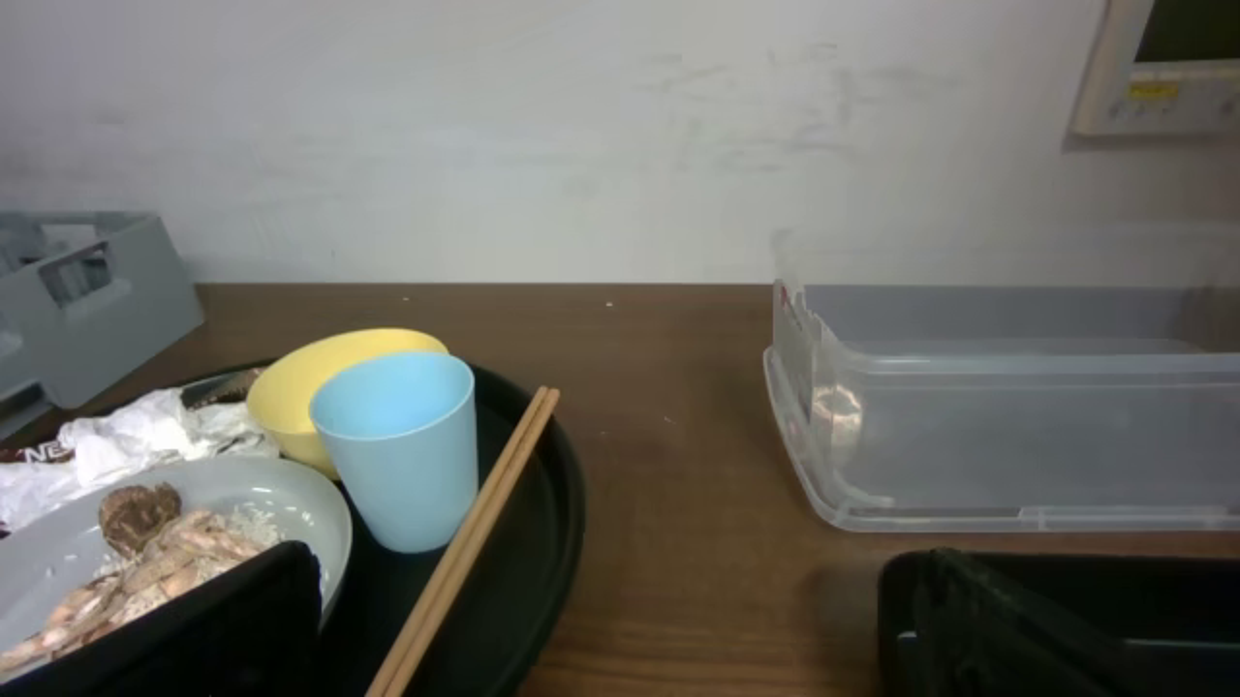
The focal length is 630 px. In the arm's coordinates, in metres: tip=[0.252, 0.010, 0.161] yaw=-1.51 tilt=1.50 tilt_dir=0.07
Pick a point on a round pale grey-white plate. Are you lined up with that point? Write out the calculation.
Round pale grey-white plate: at (53, 554)
Where the gripper would land if it went straight down: below the picture
Gap right in the picture ≈ -0.296 m
Gap up in the picture ≈ 0.161 m
Picture right, in the arm's axes = (cos(yaw), sin(yaw)) = (cos(-1.51), sin(-1.51)) = (0.061, -0.998)
Picture up, in the arm's axes = (-sin(yaw), cos(yaw)) = (0.998, 0.061)
Move = gap right × picture right + gap up × picture up = -0.296 × (0.061, -0.998) + 0.161 × (0.998, 0.061) = (0.143, 0.305) m
New position = tip + move = (0.252, 0.010) + (0.143, 0.305) = (0.395, 0.315) m
Distance to move = √(0.143² + 0.305²) = 0.337 m
Lined up (within 0.02 m)? 0.337 ≥ 0.02, so no
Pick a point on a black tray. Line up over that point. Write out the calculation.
Black tray: at (1155, 601)
Where the gripper would land if it went straight down: below the picture
Gap right in the picture ≈ 0.216 m
Gap up in the picture ≈ 0.111 m
Picture right, in the arm's axes = (cos(yaw), sin(yaw)) = (cos(-1.51), sin(-1.51)) = (0.061, -0.998)
Picture up, in the arm's axes = (-sin(yaw), cos(yaw)) = (0.998, 0.061)
Move = gap right × picture right + gap up × picture up = 0.216 × (0.061, -0.998) + 0.111 × (0.998, 0.061) = (0.124, -0.209) m
New position = tip + move = (0.252, 0.010) + (0.124, -0.209) = (0.376, -0.199) m
Distance to move = √(0.124² + (-0.209)²) = 0.243 m
Already lined up (within 0.02 m)? 0.243 ≥ 0.02, so no
